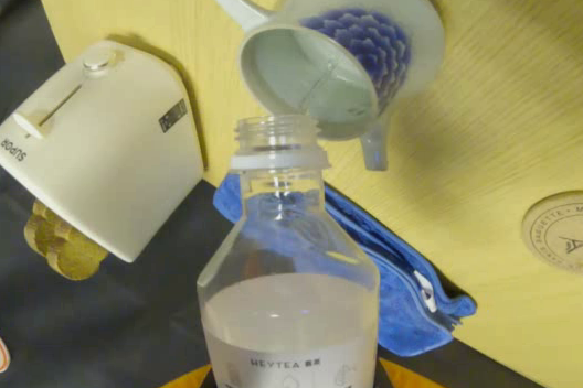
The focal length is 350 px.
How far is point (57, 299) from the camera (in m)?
0.370
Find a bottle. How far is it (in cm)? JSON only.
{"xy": [289, 280], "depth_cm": 9.7}
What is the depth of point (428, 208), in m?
0.283
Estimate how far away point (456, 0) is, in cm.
12.3
